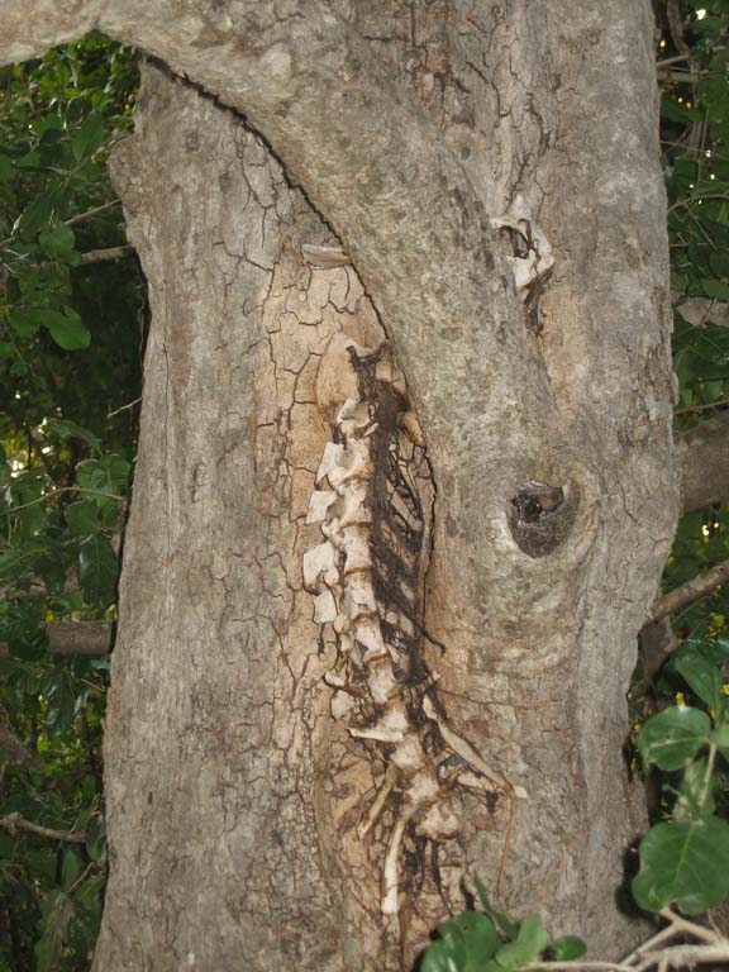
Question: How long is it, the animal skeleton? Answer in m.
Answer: approximately 0.5 meters

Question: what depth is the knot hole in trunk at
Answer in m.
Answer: approximately 1.2 meters

